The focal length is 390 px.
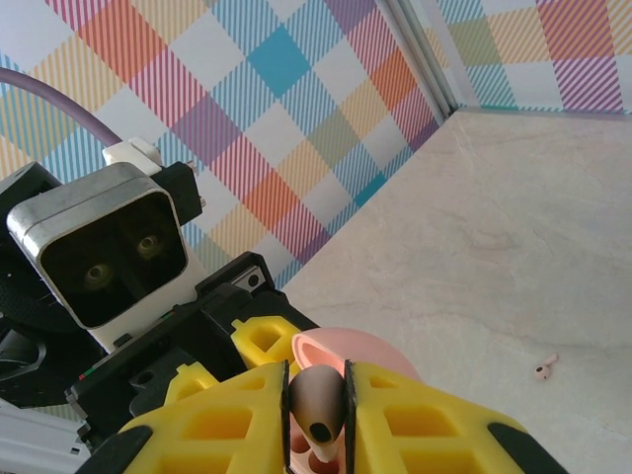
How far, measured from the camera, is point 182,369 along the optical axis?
0.437ft

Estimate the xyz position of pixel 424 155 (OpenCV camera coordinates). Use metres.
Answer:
(0.221, -0.162, 0.759)

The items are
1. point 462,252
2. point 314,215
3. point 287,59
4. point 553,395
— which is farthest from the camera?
point 314,215

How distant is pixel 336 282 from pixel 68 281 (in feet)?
1.860

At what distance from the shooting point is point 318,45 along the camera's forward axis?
2.278ft

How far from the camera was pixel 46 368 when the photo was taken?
22.2 cm

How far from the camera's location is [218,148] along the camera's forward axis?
0.673m

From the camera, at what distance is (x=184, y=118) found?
2.079 feet

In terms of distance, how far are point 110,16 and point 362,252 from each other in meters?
0.523

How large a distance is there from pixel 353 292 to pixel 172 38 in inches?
19.08

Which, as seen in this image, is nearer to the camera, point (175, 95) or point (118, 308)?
point (118, 308)

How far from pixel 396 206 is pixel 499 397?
382 mm

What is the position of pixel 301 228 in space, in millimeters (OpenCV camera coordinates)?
(-20, -20, 798)

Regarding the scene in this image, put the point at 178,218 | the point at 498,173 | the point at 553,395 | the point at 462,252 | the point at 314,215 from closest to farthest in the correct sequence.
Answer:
1. the point at 178,218
2. the point at 553,395
3. the point at 462,252
4. the point at 498,173
5. the point at 314,215

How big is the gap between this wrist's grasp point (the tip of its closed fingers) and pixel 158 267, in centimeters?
7.4

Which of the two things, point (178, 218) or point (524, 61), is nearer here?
point (178, 218)

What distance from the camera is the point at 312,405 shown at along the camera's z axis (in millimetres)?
79

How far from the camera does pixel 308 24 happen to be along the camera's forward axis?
67.4 centimetres

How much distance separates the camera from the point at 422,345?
1.602 ft

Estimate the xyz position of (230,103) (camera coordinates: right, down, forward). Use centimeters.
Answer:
(-13.7, -23.0, 65.8)

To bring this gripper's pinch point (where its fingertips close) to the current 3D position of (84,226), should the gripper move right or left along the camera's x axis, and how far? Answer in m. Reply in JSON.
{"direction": "left", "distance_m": 0.065}

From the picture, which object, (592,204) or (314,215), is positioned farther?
(314,215)

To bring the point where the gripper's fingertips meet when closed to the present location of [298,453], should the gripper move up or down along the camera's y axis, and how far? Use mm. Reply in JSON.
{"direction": "down", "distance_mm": 24}

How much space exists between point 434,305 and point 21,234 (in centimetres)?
48.7

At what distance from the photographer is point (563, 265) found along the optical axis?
447 mm

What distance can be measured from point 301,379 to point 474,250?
508 millimetres

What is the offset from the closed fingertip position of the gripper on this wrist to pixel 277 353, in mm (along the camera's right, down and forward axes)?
(-13, 5, 44)
